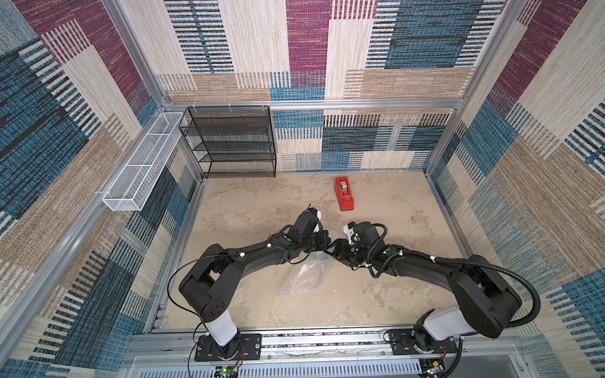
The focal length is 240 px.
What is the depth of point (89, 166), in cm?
63.3
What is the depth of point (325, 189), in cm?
116.4
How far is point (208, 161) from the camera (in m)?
1.176
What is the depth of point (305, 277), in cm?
88.7
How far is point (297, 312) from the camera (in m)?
0.815
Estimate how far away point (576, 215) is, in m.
0.582
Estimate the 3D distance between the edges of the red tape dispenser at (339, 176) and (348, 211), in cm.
16.2
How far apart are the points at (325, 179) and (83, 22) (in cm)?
96.8
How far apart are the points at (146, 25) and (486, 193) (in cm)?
128.1
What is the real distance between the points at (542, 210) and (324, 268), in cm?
65.7
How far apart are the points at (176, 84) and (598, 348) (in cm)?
143.7
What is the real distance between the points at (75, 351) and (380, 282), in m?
0.892
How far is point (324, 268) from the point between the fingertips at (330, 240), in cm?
10.1
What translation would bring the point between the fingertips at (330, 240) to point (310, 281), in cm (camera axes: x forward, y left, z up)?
-1.3, 7.3, -14.8
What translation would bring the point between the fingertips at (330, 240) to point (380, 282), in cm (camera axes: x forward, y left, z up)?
-1.2, -18.4, -15.1
